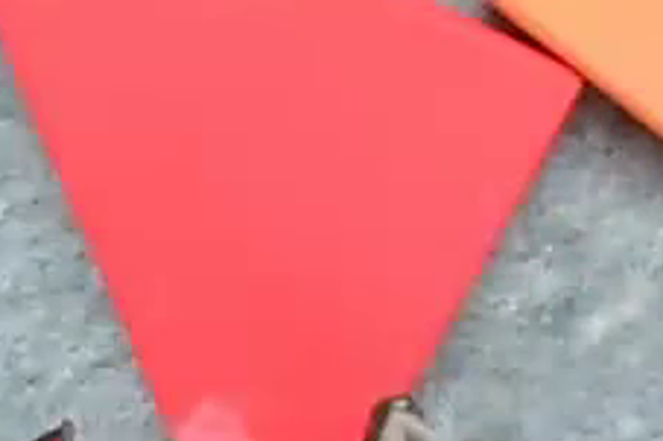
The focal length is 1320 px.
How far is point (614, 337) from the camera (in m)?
0.14
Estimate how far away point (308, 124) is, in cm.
12.3
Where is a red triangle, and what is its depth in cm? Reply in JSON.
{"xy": [293, 144], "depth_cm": 12.3}
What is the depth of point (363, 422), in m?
0.13
